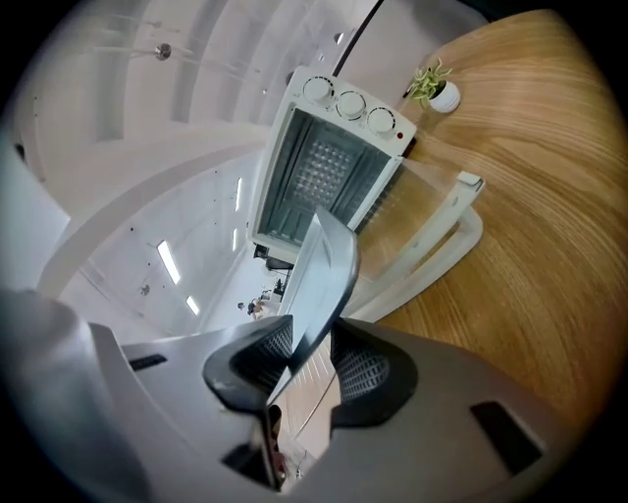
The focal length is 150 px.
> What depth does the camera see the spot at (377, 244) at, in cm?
From the viewpoint of this photo, the spot at (377, 244) is 26.9 centimetres away.
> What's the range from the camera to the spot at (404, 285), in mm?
The spot at (404, 285) lies at roughly 157 millimetres from the camera.
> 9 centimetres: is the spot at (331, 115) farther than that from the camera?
yes
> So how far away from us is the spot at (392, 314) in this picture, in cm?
From where the picture was taken, the spot at (392, 314) is about 17.6 centimetres away.
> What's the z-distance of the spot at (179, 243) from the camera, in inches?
The spot at (179, 243) has a depth from the camera of 115.3 inches.
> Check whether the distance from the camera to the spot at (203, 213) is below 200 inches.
yes
